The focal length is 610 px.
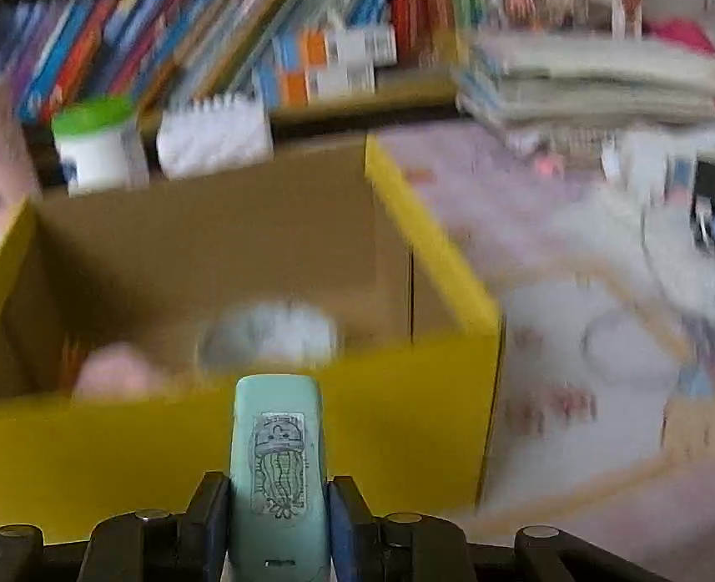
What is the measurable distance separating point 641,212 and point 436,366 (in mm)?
401

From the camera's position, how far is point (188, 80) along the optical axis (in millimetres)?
766

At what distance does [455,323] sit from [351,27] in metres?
0.611

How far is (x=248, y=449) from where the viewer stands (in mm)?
133

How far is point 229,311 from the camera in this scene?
1.505 ft

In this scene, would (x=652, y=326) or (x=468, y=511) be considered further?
(x=652, y=326)

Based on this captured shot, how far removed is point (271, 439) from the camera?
5.33 inches

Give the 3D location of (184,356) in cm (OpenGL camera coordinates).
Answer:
(-11.9, -4.4, -41.9)

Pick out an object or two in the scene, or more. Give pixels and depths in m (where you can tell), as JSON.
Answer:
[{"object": "yellow box", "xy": [213, 447]}, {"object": "mint-green stapler-like case", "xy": [278, 489], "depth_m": 0.126}]

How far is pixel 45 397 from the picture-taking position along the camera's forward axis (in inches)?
13.96

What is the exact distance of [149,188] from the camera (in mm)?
396

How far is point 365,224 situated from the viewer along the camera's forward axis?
1.458 ft

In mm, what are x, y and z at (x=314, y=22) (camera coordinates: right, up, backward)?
(-48, 351, -764)

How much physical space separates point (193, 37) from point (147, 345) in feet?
1.569

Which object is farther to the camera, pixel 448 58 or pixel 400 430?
pixel 448 58

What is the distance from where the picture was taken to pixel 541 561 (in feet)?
0.265

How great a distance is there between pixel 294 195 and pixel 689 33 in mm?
708

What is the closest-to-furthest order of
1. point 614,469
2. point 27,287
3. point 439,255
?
point 439,255, point 614,469, point 27,287
